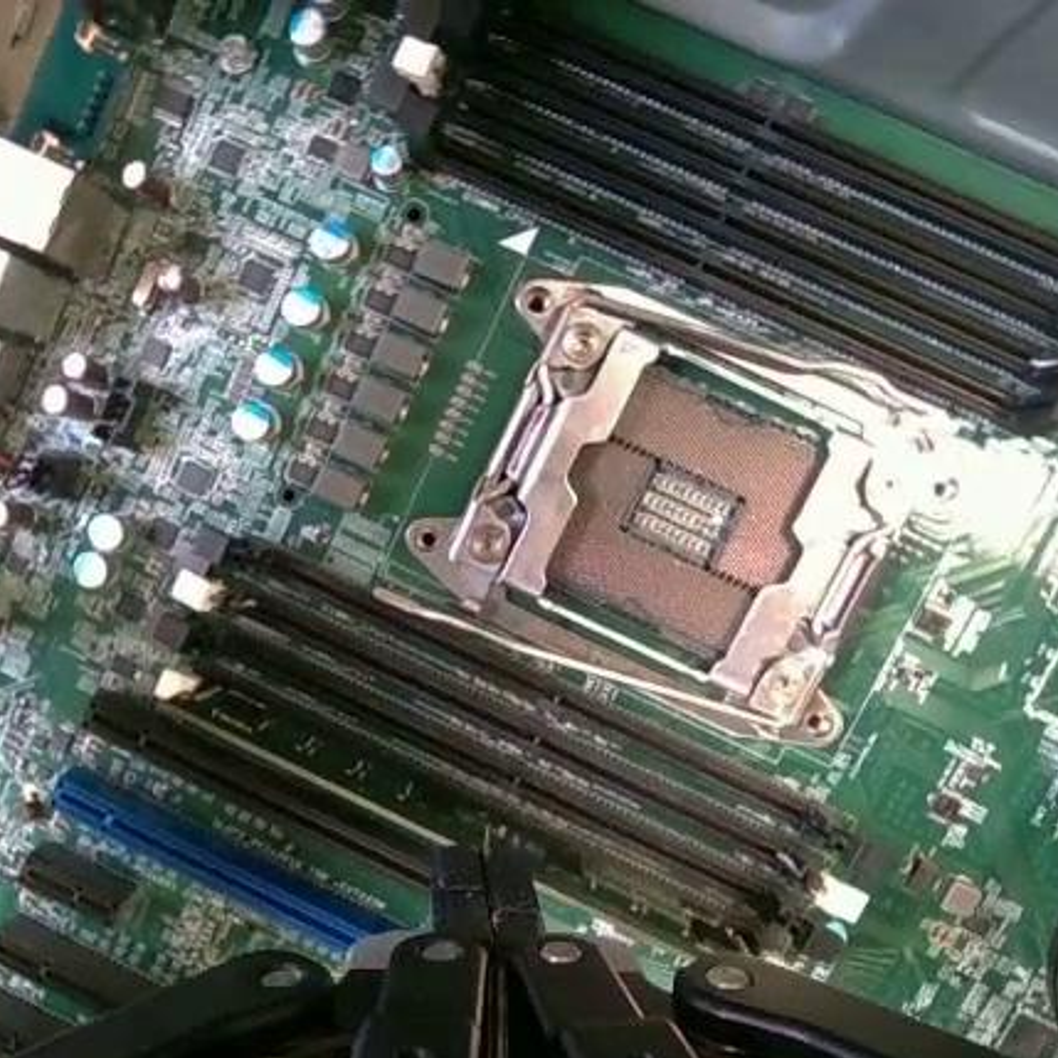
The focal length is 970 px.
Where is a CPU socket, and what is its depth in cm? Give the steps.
Pixel: (686, 511)
Edge pixels: (509, 428), (872, 583)
Size in the image = √((872 − 509)² + (583 − 428)²) = 395 px
Physical size ≈ 8.2 cm
Depth = focal length × physical size ÷ size in the image = 970 × 8.2 ÷ 395 = 20.1 cm
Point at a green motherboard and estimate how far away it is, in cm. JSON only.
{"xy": [1009, 684], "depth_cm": 20.2}
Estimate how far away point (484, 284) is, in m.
0.207
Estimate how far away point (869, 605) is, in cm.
20.4
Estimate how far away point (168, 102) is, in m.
0.210
